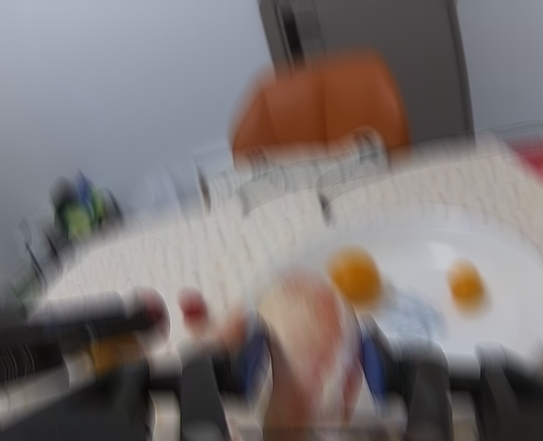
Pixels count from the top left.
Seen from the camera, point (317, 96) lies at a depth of 96.0 cm.
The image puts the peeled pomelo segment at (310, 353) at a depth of 12.1 cm.
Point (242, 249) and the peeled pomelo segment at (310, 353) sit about 31.9 cm from each other.
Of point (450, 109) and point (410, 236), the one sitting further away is point (450, 109).
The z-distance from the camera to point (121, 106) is 177.0 cm.
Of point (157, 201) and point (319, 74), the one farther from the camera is point (157, 201).
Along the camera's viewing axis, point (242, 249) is 43.6 cm out.
